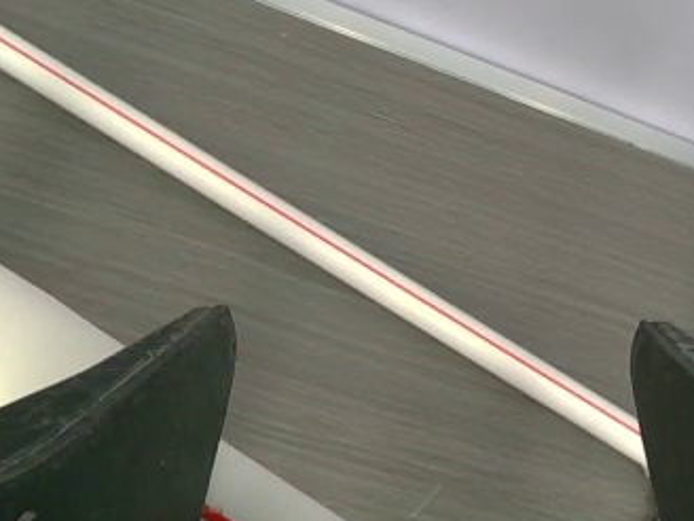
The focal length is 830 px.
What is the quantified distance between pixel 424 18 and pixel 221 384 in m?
0.547

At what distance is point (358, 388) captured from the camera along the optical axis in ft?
1.812

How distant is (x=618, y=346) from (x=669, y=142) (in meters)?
0.188

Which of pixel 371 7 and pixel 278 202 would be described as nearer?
pixel 278 202

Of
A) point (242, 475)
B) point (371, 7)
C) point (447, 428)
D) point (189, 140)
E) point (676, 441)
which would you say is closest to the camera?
point (676, 441)

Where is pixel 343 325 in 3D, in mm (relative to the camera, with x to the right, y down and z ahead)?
(-1, 43, 565)

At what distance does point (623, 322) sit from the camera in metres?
0.596

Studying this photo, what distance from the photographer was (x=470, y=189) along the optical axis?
615 millimetres

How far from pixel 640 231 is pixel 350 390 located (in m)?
0.260

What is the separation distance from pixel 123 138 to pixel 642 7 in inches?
14.60

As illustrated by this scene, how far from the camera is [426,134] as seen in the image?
626mm

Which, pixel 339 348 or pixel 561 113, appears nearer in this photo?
pixel 339 348

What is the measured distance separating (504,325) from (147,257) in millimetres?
247

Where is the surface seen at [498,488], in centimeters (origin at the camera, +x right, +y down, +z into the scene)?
(10.0, 15.0, 54.2)

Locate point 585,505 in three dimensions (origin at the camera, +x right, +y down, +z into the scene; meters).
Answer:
(0.160, 0.164, 0.546)

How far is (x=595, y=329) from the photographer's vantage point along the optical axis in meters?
0.591

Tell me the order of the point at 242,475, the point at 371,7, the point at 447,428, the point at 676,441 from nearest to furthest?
the point at 676,441 < the point at 242,475 < the point at 447,428 < the point at 371,7

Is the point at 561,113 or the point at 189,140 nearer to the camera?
the point at 189,140

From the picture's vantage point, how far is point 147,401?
115mm

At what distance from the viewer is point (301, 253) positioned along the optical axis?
565 millimetres

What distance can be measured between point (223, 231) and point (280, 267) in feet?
0.150

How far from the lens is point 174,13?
24.74 inches

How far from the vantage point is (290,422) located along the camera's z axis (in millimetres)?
539
